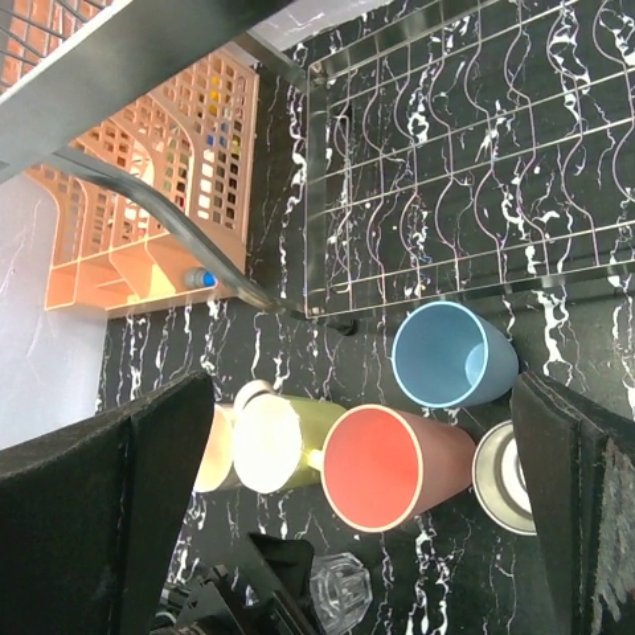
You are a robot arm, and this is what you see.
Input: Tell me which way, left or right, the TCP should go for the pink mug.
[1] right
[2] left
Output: [1] right
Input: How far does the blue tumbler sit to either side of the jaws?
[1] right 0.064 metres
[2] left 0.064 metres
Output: [1] right 0.064 metres
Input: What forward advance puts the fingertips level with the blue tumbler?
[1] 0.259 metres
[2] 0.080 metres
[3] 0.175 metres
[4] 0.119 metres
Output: [3] 0.175 metres
